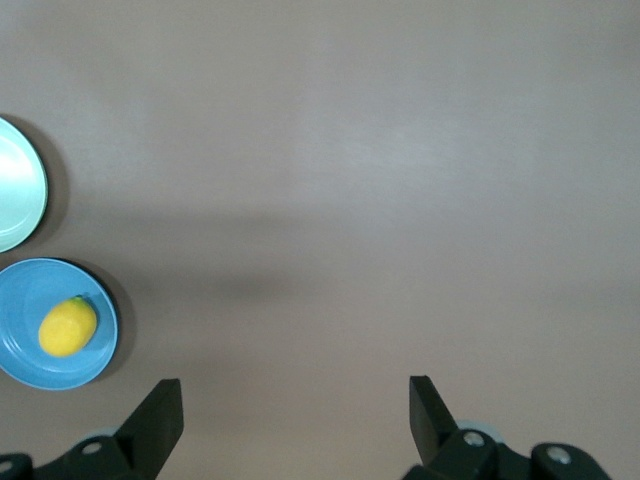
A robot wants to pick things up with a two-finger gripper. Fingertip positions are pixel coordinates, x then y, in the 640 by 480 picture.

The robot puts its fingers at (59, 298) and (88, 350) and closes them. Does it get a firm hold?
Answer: Yes

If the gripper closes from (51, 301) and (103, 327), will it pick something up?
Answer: Yes

